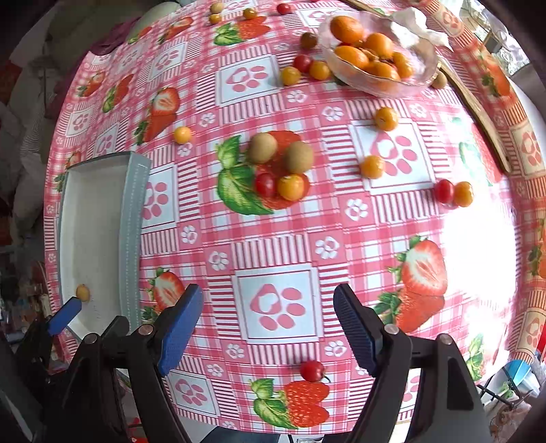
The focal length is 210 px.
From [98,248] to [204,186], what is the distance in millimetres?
201

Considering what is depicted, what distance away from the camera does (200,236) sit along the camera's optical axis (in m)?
0.198

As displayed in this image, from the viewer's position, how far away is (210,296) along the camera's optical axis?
0.639 feet

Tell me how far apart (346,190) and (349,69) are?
0.358 feet

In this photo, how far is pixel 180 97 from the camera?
213 millimetres

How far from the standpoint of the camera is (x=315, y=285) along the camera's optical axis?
0.566 feet

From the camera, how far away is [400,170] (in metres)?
0.157

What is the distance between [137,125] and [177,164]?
12.0cm

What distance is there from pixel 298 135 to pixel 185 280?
181 millimetres

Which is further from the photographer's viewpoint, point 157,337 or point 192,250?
point 192,250

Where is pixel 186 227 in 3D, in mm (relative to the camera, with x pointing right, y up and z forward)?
(-83, 5, 202)

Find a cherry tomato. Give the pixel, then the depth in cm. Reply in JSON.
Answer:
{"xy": [312, 370], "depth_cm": 15.4}

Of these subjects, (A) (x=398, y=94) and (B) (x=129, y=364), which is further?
(A) (x=398, y=94)

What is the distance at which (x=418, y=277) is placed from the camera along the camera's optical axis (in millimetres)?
150

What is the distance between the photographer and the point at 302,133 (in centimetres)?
17.8

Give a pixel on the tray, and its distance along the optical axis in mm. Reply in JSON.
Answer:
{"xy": [133, 204], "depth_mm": 194}

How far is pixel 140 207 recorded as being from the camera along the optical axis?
0.206 meters

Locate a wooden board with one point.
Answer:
(478, 109)

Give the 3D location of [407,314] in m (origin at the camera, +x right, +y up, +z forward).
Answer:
(0.128, -0.075, 0.151)

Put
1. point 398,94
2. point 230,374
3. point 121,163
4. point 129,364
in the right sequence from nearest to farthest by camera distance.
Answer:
1. point 129,364
2. point 398,94
3. point 230,374
4. point 121,163
